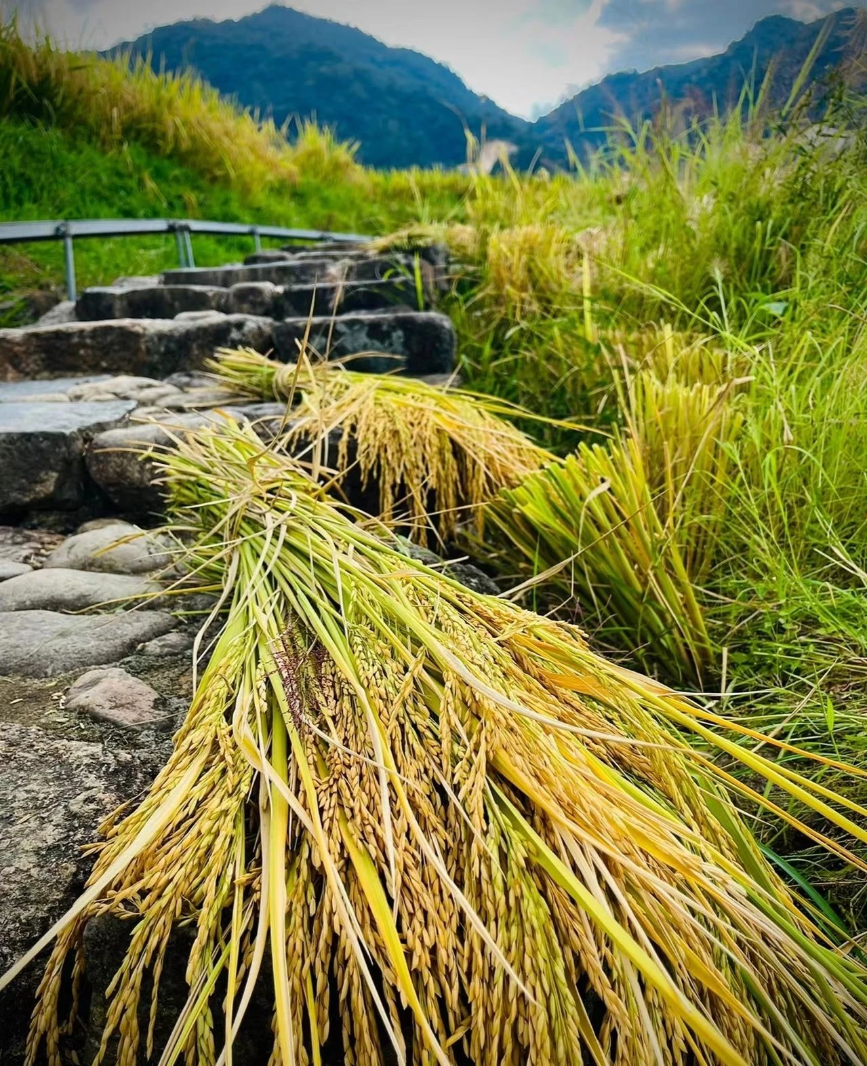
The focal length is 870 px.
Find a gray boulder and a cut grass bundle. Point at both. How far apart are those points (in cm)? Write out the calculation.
Gray boulder: pixel (146, 437), depth ≈ 180.1 cm
Cut grass bundle: pixel (397, 436), depth ≈ 168.0 cm
Difference in the image plane ≈ 52.5 cm
Depth difference = 180.1 - 168.0 = 12.1 cm
Distance = √(difference in the image plane² + depth difference²) = √(52.5² + 12.1²) = 53.9 cm
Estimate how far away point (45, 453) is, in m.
1.757
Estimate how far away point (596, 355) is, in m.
2.050
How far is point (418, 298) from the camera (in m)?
2.542
